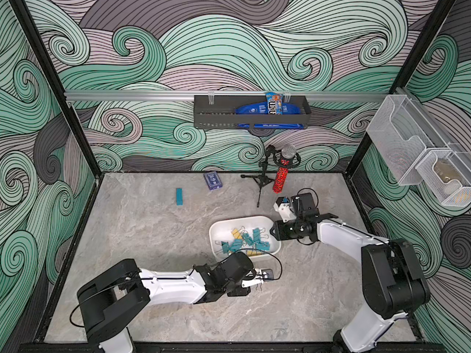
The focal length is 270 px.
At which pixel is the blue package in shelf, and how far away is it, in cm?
(255, 108), 94.7 cm
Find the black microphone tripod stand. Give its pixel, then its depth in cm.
(272, 156), 98.0 cm
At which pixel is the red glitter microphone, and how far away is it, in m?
(288, 153), 0.922 m
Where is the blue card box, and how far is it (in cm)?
(213, 181), 118.3 cm
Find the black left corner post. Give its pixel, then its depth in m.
(63, 93), 0.950 m
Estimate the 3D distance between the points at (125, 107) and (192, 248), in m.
0.601
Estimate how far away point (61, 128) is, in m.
0.999
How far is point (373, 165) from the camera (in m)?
1.106
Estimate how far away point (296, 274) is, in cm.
92.0
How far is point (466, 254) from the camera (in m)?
0.712
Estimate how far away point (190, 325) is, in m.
0.816
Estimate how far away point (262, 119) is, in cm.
90.8
